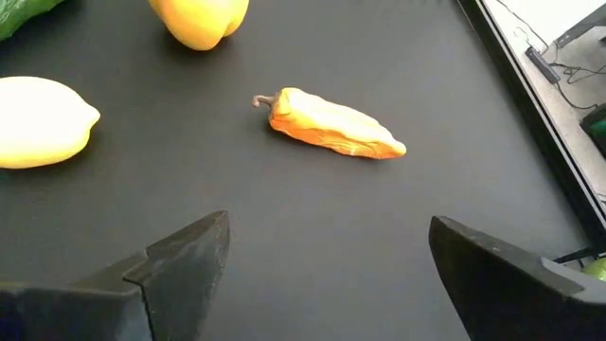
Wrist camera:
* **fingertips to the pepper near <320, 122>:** 15 cm
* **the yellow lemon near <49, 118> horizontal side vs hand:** left
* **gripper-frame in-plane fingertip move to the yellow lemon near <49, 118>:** 16 cm left, then 2 cm up
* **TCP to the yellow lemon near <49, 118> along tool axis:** 8 cm
